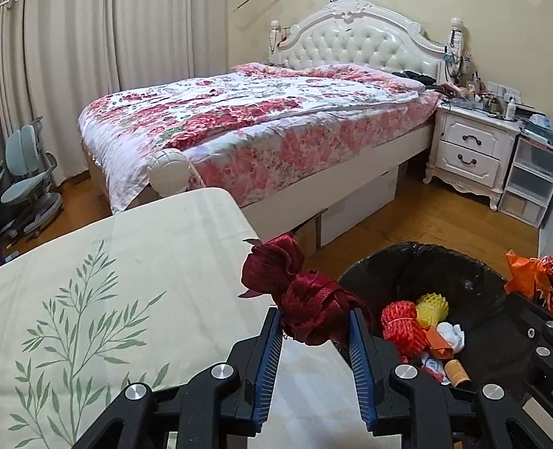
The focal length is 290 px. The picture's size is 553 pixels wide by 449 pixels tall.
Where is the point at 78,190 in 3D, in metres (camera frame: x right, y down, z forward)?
(-1.803, -0.339, 2.166)

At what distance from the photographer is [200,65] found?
2741mm

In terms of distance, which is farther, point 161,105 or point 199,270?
point 161,105

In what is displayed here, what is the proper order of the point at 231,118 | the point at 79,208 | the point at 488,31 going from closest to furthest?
the point at 231,118 → the point at 488,31 → the point at 79,208

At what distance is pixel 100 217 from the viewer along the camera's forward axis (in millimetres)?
1723

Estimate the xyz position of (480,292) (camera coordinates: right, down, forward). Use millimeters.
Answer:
(281, 92, 322)

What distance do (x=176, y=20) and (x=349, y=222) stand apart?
2.70m

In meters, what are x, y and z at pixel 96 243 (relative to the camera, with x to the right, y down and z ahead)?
(-0.230, 0.019, 0.316)

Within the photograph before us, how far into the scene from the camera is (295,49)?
2.44 meters

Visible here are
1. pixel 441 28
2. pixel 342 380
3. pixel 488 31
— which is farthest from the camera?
pixel 441 28

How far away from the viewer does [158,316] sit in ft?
0.72

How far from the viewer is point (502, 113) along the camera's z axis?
1.35 metres

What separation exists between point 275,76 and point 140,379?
217.6 cm

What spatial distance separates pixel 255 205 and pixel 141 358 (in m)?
0.65

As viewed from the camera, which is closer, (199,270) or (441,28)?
(199,270)

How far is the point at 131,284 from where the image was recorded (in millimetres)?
253

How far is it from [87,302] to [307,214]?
84.6cm

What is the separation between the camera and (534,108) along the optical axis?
49.01 inches

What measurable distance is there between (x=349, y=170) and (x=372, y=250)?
1.261 feet

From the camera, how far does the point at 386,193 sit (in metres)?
1.48

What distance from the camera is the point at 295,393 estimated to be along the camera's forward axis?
16.3 cm

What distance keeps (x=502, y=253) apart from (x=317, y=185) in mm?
1022

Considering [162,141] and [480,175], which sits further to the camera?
[480,175]
